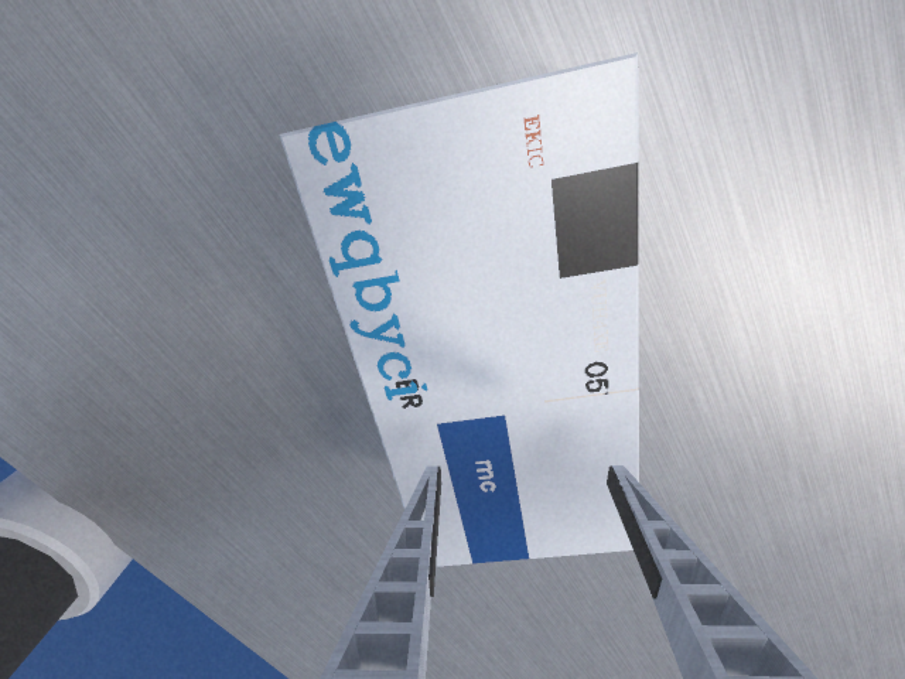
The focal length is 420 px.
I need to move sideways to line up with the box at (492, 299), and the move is 0.8 cm to the left.
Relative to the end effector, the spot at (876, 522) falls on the right.
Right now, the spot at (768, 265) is 13.4 cm from the gripper tips.
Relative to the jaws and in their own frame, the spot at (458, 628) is 1.6 cm to the left, 21.4 cm down and 8.5 cm forward.
